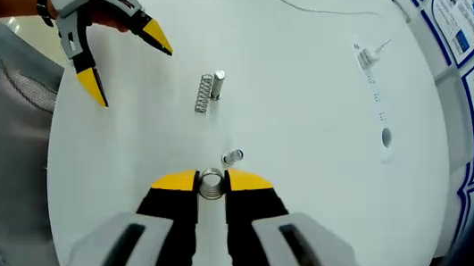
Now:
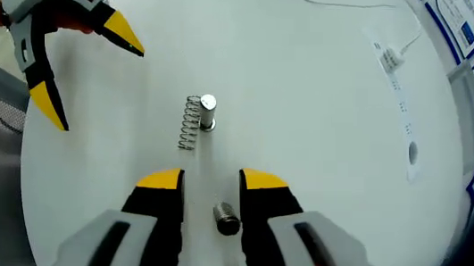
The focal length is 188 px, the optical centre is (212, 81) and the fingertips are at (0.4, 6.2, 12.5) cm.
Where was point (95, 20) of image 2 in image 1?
[134, 24]
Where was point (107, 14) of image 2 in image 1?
[145, 21]
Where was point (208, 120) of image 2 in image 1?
[216, 91]
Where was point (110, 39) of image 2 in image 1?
[145, 39]
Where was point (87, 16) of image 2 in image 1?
[126, 20]
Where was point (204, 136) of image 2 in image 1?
[213, 103]
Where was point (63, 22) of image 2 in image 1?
[100, 20]
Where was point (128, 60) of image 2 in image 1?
[156, 55]
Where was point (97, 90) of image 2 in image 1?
[130, 75]
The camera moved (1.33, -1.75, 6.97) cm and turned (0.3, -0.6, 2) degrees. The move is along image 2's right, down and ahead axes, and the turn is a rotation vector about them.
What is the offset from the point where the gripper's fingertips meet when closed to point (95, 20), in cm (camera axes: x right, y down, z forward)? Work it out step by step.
Match in image 1: (134, 24)
Lens distortion: too large to triangulate
Estimated depth ≈ 14.2 cm
Right of the camera ≈ -10.8 cm
Down from the camera ≈ -5.6 cm
From the fingertips = (right, down, depth) - fingertips = (-10.8, -5.6, 14.2) - (0.4, 6.2, 12.5) = (-11.2, -11.8, 1.7) cm
If I closed now, would that point be between the fingertips? no
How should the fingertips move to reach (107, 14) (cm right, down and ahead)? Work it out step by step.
Match in image 1: (145, 21)
Lens distortion: too large to triangulate
Estimated depth ≈ 14.5 cm
Right of the camera ≈ -9.6 cm
Down from the camera ≈ -6.1 cm
From the fingertips = (right, down, depth) - fingertips = (-9.6, -6.1, 14.5) - (0.4, 6.2, 12.5) = (-10.0, -12.3, 2.0) cm
If I closed now, would that point be between the fingertips? no
